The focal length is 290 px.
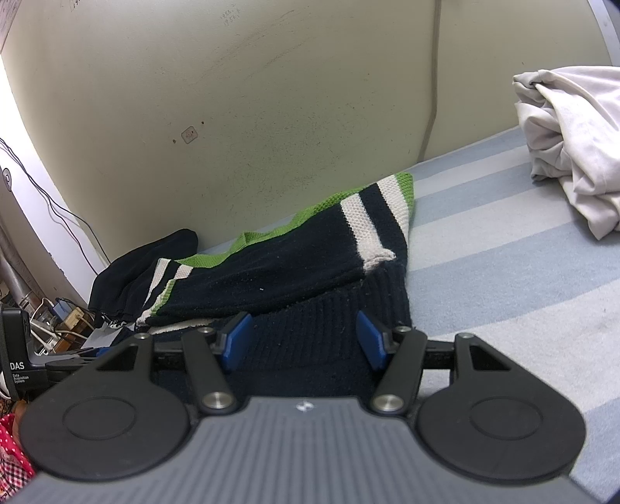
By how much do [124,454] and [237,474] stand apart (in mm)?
24

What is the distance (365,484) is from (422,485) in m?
0.010

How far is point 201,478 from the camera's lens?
0.129ft

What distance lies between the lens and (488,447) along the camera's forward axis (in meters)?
0.044

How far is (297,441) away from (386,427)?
0.019 metres

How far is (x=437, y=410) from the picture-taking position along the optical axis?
0.058 meters

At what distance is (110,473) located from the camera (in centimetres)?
3.4

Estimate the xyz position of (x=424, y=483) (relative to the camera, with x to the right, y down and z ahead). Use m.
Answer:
(0.020, 0.038, 0.039)

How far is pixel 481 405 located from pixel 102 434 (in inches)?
3.43

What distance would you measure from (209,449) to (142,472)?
0.015 metres

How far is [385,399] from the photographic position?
6.4cm

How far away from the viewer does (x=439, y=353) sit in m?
0.094

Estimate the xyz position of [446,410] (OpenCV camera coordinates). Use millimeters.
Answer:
(31, 32, 57)

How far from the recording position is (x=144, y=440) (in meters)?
0.044

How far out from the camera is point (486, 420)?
0.051 meters

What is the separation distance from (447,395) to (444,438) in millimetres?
15

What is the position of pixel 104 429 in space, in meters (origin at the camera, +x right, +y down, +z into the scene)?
(-0.046, 0.034, 0.044)

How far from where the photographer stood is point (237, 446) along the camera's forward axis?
0.159 ft
